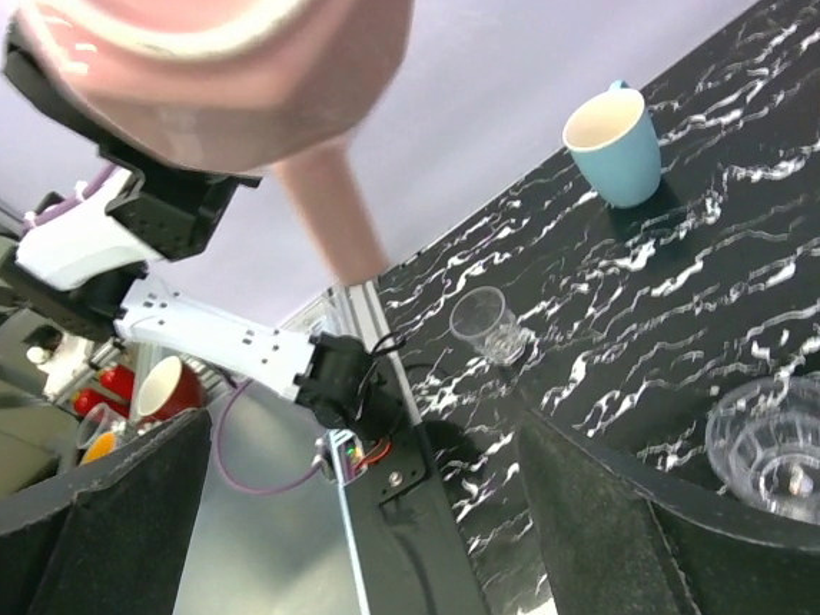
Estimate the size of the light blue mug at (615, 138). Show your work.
Real size ≈ 12.0 cm
Edges: (590, 101), (652, 194)
Size in the image = √((652 − 590)² + (194 − 101)²) = 112 px
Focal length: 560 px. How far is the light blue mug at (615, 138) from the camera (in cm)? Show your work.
Distance from the camera = focal length × real size / size in the image = 560 × 12.0 / 112 = 60.0 cm
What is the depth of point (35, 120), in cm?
67.4
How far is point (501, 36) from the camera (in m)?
0.699
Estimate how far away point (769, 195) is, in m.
0.526
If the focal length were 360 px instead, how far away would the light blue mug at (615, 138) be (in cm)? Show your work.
Distance from the camera = focal length × real size / size in the image = 360 × 12.0 / 112 = 38.6 cm
